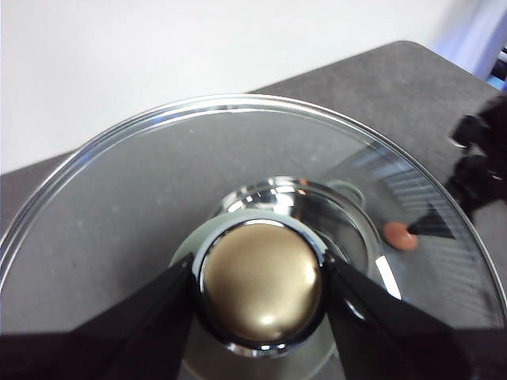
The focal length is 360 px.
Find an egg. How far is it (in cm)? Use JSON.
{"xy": [399, 236], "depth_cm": 61.3}
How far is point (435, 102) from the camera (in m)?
0.913
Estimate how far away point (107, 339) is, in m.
0.072
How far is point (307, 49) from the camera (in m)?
0.927
